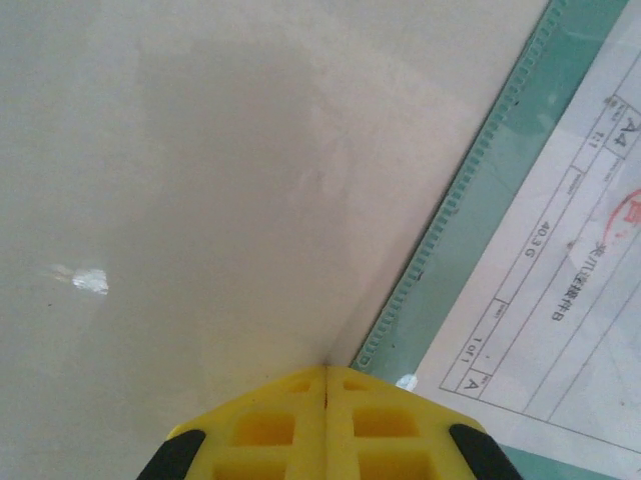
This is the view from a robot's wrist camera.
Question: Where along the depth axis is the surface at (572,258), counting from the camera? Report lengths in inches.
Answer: Looks like 3.9 inches.

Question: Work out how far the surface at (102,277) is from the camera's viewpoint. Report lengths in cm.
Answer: It's 7.7 centimetres away.

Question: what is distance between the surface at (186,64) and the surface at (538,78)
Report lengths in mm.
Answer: It comes to 72 millimetres.

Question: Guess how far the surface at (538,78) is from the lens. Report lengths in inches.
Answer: Depth: 3.3 inches.

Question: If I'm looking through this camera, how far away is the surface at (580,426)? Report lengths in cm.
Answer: The camera is 11.9 centimetres from the surface at (580,426).

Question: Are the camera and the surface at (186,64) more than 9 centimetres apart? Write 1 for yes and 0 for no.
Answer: 0

